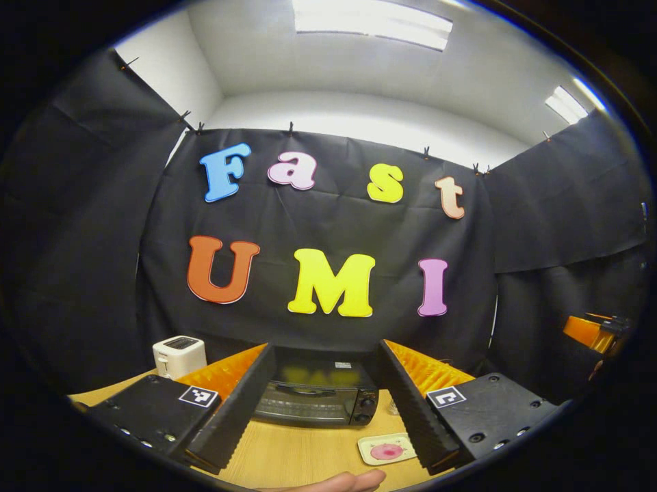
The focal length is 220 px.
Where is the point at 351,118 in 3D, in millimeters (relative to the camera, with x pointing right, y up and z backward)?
(192, 1237, -1563)

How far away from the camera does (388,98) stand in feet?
5.457

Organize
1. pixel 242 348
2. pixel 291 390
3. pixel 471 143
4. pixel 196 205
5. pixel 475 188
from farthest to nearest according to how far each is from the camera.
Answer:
pixel 471 143
pixel 475 188
pixel 196 205
pixel 242 348
pixel 291 390

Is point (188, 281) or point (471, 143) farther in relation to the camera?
point (471, 143)

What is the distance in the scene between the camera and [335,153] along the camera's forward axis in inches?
40.35

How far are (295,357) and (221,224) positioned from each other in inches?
26.35

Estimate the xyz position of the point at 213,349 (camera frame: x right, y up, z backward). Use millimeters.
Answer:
(-453, -457, -679)

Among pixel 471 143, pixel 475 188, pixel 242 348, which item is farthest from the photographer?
pixel 471 143

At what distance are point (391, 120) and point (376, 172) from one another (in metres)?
1.001

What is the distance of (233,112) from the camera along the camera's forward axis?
1525mm

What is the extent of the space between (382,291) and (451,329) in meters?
0.394

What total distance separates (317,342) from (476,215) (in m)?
1.056

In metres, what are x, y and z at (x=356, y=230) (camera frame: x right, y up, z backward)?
(0.120, 0.074, -0.918)

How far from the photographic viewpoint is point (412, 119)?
5.016 feet

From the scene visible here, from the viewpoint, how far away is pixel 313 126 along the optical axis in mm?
1088

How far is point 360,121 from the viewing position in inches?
61.10

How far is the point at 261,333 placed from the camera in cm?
72.3

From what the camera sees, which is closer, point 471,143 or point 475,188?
point 475,188

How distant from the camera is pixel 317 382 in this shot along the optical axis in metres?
0.429

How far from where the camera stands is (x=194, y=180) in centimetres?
85.6

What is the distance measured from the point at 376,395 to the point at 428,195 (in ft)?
3.279

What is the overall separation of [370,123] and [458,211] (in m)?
1.169

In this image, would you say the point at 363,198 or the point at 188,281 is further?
the point at 363,198
